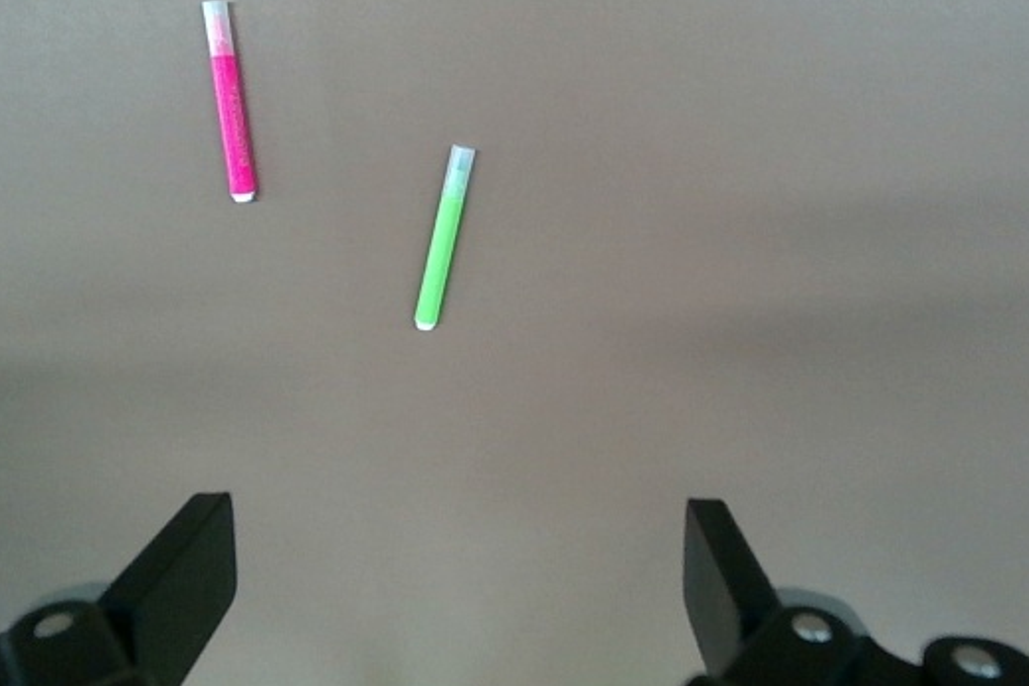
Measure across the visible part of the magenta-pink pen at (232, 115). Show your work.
Physical size: about 13.4 cm
Opposite edges: (215, 1), (245, 202)
Apparent size = sqrt((245 - 215)^2 + (202 - 1)^2) = 203 px
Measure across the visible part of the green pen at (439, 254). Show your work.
Physical size: about 13.3 cm
Opposite edges: (423, 329), (463, 146)
Apparent size = sqrt((463 - 423)^2 + (329 - 146)^2) = 187 px
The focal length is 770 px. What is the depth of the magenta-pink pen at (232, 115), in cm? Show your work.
Distance = focal length * physical size / apparent size = 770 * 13.4 / 203 = 50.8 cm
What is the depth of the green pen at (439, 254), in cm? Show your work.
Distance = focal length * physical size / apparent size = 770 * 13.3 / 187 = 54.8 cm
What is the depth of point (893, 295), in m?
0.549
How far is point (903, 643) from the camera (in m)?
0.614
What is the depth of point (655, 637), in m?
0.613
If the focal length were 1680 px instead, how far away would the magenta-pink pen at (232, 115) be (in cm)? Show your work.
Distance = focal length * physical size / apparent size = 1680 * 13.4 / 203 = 110.9 cm
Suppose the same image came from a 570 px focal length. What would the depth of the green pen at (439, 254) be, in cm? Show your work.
Distance = focal length * physical size / apparent size = 570 * 13.3 / 187 = 40.5 cm
